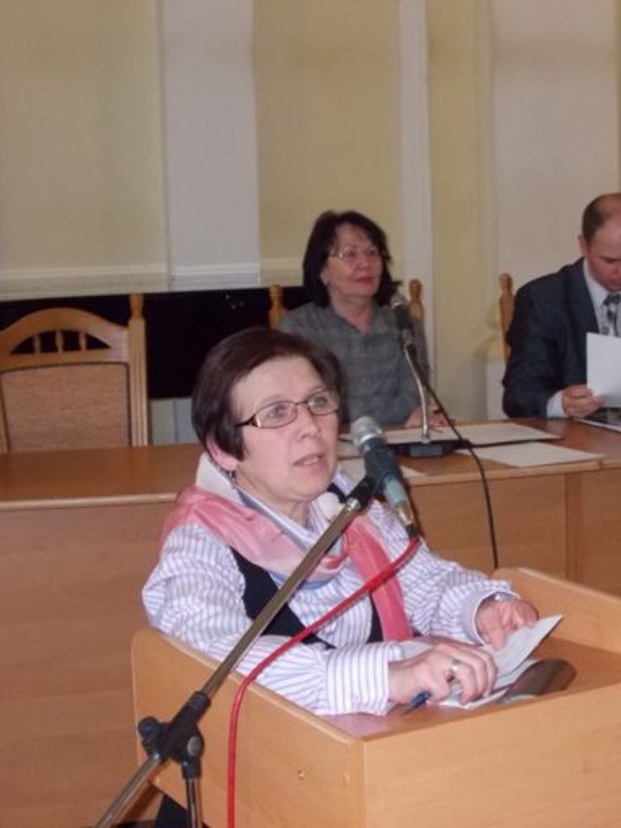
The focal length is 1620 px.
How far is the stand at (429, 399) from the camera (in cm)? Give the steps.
Edge pixels: (403, 329), (461, 446)
Physical size: about 29.7 cm
Apparent size = sqrt((461 - 403)^2 + (446 - 329)^2) = 131 px
Depth = focal length * physical size / apparent size = 1620 * 29.7 / 131 = 367.3 cm
